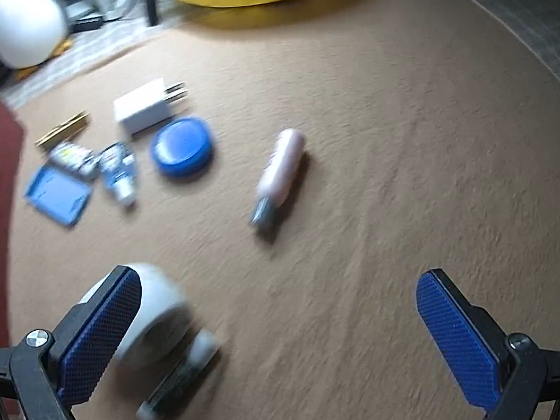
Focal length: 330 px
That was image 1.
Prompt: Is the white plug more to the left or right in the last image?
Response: left

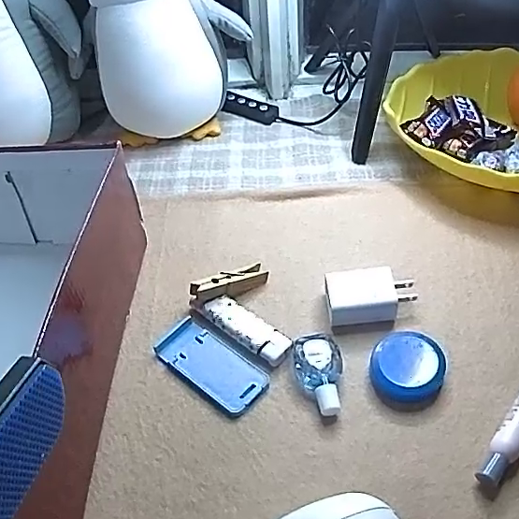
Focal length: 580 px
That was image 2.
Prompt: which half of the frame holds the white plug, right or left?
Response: right

